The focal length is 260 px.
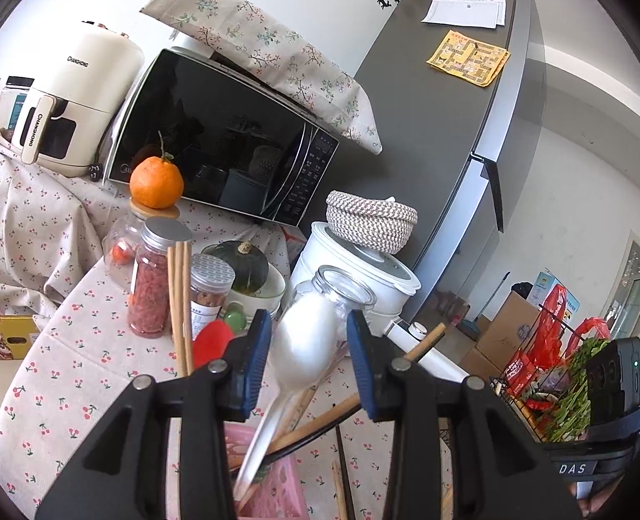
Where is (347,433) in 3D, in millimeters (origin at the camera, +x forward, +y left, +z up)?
(284, -39, -232)

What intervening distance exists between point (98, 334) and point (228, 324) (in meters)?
0.170

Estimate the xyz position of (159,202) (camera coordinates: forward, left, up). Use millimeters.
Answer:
(288, 216, 76)

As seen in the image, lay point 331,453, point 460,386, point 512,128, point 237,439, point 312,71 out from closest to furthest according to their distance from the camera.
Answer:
point 460,386 < point 237,439 < point 331,453 < point 312,71 < point 512,128

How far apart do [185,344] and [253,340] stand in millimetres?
53

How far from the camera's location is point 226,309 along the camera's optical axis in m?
0.303

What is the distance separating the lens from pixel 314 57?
0.383 meters

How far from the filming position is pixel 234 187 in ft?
1.545

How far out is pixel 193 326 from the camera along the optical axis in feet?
0.870

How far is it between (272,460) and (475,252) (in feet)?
2.714

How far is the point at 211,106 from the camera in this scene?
351mm

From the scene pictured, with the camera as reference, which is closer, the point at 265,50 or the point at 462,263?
the point at 265,50

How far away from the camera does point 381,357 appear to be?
8.4 centimetres

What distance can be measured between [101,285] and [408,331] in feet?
1.625

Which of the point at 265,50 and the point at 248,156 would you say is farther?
the point at 248,156

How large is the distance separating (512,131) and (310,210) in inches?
26.08

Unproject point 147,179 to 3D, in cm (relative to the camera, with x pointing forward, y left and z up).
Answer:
(26.6, 22.5, 10.5)

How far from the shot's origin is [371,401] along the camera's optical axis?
70 millimetres

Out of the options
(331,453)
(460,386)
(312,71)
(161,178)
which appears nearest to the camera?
(460,386)

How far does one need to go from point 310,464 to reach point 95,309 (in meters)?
0.322

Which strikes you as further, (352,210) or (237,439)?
(352,210)

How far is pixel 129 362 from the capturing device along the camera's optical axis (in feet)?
0.690

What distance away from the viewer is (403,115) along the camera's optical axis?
25.34 inches
